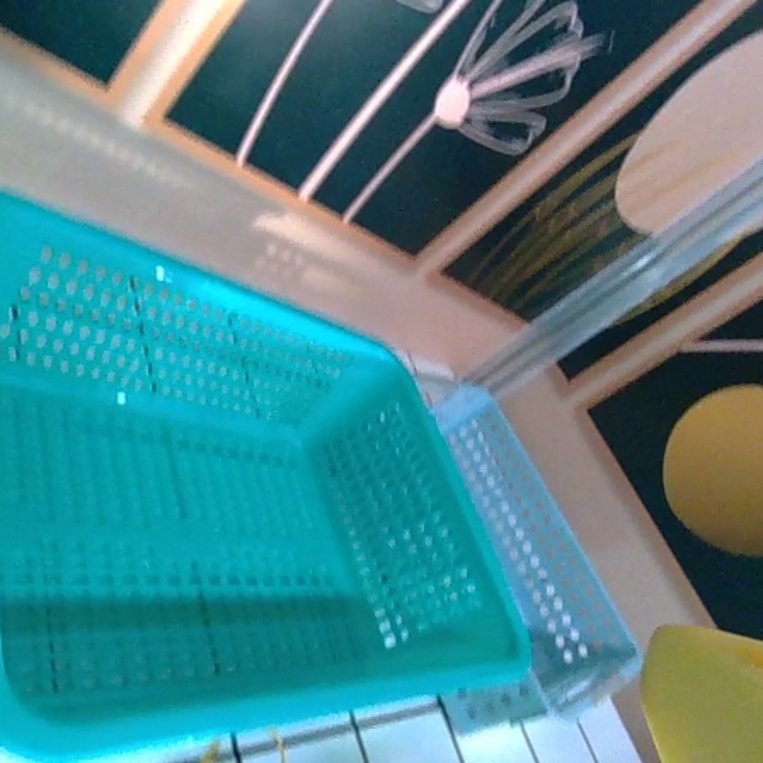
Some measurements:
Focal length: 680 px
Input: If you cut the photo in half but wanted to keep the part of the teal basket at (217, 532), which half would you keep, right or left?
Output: left
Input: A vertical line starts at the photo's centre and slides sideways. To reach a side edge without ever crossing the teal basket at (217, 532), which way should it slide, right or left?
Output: right
